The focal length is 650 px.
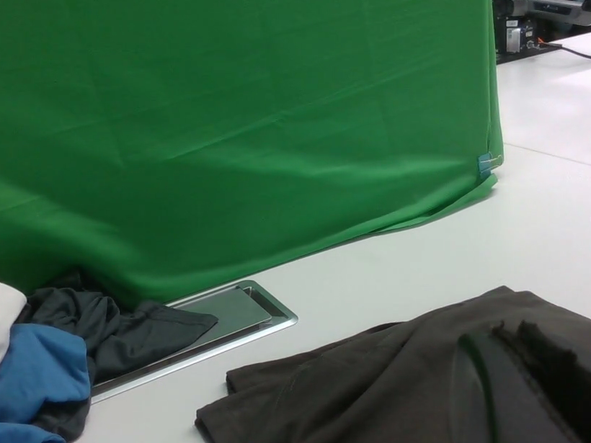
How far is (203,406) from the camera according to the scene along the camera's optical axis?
0.563 meters

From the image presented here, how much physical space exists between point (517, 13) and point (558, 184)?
0.798 metres

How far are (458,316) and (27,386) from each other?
0.373 metres

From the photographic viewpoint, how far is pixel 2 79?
1.931 ft

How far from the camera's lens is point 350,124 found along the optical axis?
0.786m

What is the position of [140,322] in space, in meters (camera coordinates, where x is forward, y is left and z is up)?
(0.675, 0.162, -0.106)

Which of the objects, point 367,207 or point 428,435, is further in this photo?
point 367,207

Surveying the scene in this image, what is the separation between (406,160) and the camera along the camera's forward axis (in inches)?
33.23

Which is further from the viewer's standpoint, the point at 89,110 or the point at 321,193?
the point at 321,193

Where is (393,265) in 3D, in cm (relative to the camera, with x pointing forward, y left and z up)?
(76.9, -11.5, -5.2)

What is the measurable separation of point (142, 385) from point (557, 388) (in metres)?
0.544

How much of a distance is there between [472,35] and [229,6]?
332mm

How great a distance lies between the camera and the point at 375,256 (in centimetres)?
79.8

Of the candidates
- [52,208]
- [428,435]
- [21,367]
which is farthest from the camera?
[52,208]

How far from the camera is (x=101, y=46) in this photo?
0.620 m

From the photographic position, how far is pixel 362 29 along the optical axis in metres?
0.752

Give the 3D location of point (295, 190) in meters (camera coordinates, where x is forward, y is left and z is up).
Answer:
(0.778, 0.000, 0.037)

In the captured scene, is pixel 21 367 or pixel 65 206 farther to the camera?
pixel 65 206

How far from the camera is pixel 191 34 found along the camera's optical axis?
0.658 meters

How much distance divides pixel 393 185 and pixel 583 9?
2.937 feet

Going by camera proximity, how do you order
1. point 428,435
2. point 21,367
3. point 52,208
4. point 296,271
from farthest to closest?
point 296,271 → point 52,208 → point 21,367 → point 428,435

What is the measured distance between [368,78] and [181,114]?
0.236 meters

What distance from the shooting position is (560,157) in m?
1.042
